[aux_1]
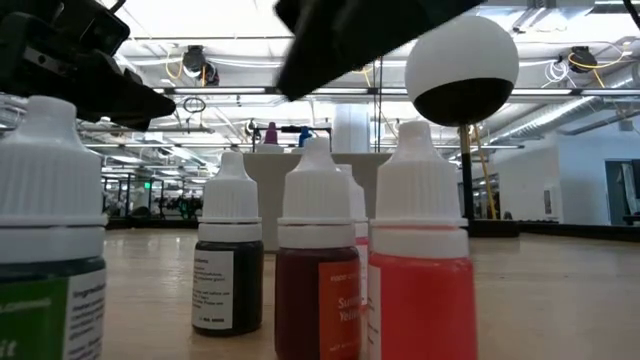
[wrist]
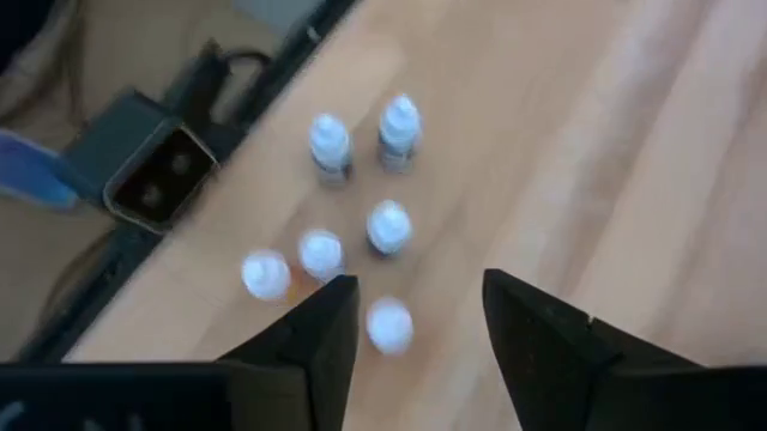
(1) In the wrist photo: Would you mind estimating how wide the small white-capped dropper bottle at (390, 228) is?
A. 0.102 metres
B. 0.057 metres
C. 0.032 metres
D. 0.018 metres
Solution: D
